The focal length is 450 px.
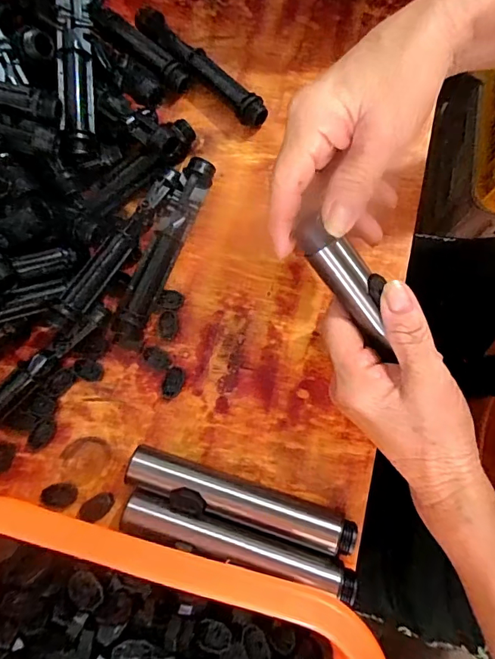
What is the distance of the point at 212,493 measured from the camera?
0.30 meters

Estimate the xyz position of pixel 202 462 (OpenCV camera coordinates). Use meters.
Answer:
(-0.030, 0.089, 0.327)

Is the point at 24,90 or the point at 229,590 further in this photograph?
the point at 24,90

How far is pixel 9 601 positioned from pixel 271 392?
0.619ft

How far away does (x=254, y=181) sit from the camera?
0.36m

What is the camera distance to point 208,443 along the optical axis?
330 mm

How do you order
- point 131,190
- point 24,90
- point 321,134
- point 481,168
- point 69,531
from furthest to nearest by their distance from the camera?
point 481,168
point 131,190
point 24,90
point 69,531
point 321,134

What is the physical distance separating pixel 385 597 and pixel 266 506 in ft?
0.69

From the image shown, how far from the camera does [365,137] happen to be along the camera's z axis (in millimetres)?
215

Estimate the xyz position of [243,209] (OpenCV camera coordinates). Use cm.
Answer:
(-0.2, -9.6, 35.3)

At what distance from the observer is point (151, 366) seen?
340 mm

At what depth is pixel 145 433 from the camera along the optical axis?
1.099ft

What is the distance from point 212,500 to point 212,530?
1.8 cm

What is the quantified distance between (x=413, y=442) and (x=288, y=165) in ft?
0.54

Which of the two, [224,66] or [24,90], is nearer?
[24,90]

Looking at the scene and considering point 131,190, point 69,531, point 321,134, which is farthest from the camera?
point 131,190

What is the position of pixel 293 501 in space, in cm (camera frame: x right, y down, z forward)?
(3.1, 10.9, 30.5)

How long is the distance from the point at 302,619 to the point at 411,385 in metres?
0.12

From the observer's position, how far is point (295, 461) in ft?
1.06

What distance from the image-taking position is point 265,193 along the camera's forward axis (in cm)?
35.4

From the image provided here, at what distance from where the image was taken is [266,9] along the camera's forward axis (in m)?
0.38

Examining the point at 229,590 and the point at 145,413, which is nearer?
the point at 229,590

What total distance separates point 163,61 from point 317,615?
1.284ft
